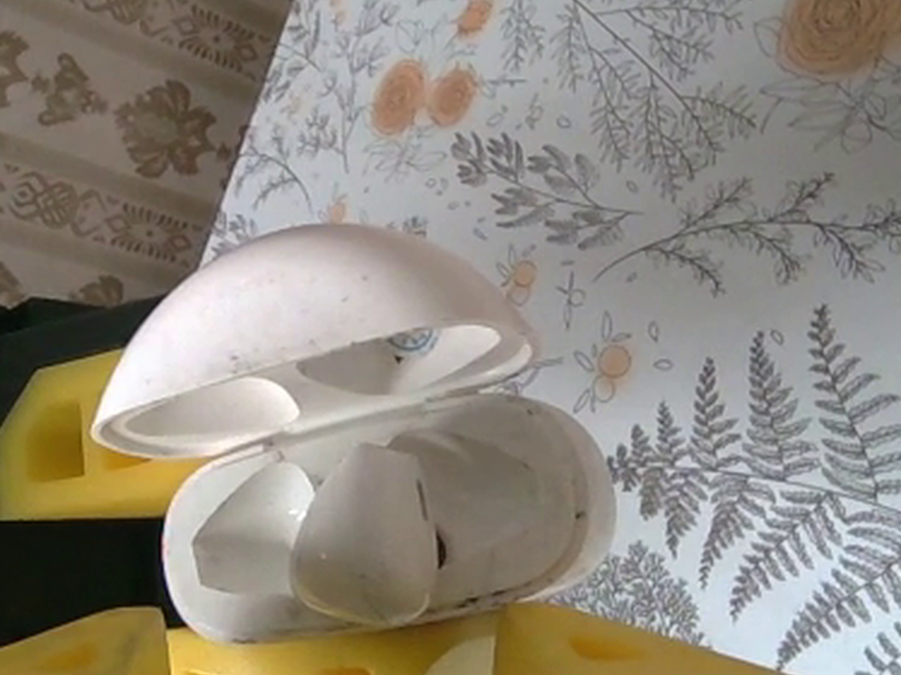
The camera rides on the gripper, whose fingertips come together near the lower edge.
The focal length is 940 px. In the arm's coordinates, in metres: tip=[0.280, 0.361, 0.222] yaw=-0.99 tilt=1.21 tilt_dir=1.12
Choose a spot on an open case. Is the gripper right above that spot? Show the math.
Open case: pixel (507, 507)
Where the gripper would land: (372, 650)
Gap right in the image ≈ 0.018 m
Gap up in the image ≈ 0.012 m
Image right, in the arm's axes = (cos(yaw), sin(yaw)) = (cos(-0.99), sin(-0.99)) = (0.549, -0.836)
Image up, in the arm's axes = (-sin(yaw), cos(yaw)) = (0.836, 0.549)
Move = gap right · image right + gap up · image up = 0.018 · (0.549, -0.836) + 0.012 · (0.836, 0.549) = (0.020, -0.008) m
Goal = tip + move = (0.280, 0.361) + (0.020, -0.008) = (0.300, 0.353) m
Length of the move = √(0.020² + (-0.008)²) = 0.022 m
Lined up (within 0.02 m)? 0.022 ≥ 0.02, so no
